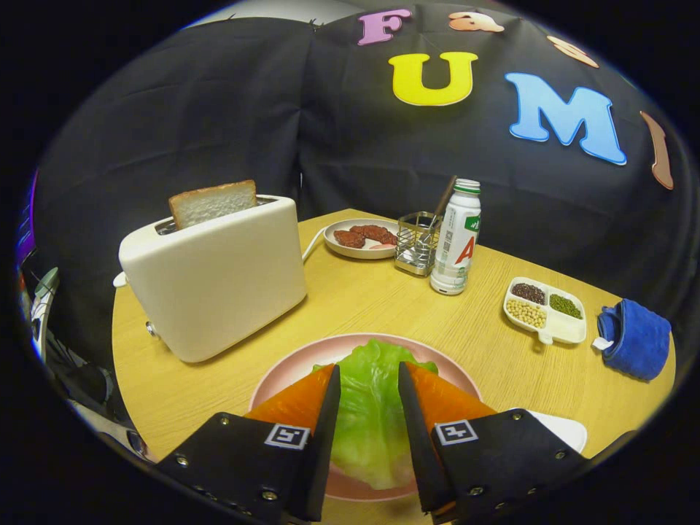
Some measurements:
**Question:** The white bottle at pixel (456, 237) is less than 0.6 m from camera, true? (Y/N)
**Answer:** Y

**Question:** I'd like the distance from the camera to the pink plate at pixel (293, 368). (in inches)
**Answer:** About 8.5 in

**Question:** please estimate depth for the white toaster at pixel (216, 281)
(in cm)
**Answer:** About 23.0 cm

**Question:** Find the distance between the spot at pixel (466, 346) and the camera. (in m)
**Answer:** About 0.263 m

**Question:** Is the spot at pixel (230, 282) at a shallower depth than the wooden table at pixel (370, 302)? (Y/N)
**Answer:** Y

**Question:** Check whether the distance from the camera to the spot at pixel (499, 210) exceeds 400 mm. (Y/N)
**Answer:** Y

